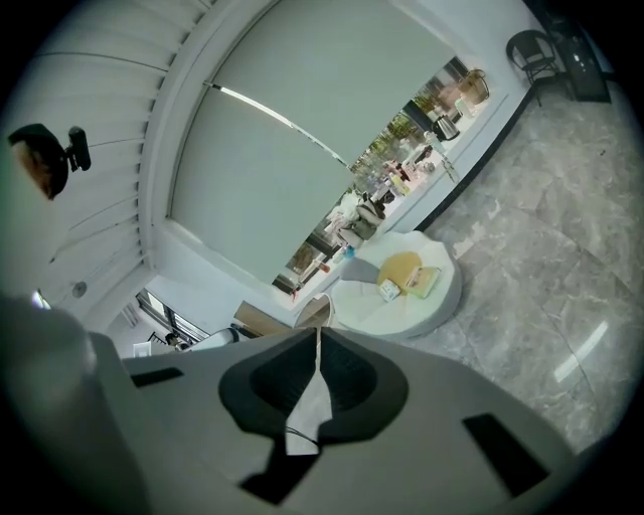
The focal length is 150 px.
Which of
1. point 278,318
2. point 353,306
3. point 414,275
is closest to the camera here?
point 414,275

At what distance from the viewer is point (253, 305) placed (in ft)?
6.61

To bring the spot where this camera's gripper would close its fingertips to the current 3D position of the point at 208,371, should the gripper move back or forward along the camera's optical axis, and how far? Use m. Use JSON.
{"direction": "back", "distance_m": 0.060}

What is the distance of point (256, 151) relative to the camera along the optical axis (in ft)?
3.88

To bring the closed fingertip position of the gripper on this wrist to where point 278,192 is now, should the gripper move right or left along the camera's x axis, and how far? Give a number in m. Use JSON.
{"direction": "left", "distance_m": 0.405}

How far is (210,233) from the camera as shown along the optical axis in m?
1.68

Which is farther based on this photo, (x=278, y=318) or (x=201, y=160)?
(x=278, y=318)

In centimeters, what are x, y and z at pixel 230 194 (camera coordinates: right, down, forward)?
(-95.1, -63.3, 141.1)

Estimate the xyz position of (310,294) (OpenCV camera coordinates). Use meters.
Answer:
(-0.123, 0.483, 1.787)

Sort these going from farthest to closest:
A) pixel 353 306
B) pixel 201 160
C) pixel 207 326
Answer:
pixel 207 326
pixel 201 160
pixel 353 306

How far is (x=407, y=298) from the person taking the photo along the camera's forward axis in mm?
842

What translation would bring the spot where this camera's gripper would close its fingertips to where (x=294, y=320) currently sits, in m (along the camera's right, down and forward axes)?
(-0.381, 0.924, 2.005)

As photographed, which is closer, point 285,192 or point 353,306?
point 353,306

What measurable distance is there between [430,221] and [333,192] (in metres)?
0.95

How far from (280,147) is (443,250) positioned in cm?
149.5

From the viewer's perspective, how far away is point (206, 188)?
1.37 m

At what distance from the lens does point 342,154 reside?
3.821 feet

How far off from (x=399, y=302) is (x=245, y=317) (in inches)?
90.14

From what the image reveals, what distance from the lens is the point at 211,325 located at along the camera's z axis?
257.3cm

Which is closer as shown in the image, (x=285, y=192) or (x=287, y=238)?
(x=285, y=192)

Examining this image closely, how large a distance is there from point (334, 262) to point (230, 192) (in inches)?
52.18

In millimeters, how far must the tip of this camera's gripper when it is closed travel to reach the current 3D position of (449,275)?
854

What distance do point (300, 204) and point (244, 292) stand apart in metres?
1.38

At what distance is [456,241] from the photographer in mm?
913

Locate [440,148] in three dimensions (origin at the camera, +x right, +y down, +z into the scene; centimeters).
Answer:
(100.1, -88.8, 91.4)

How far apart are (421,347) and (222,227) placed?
218.7cm

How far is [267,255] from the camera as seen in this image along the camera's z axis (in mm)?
1782
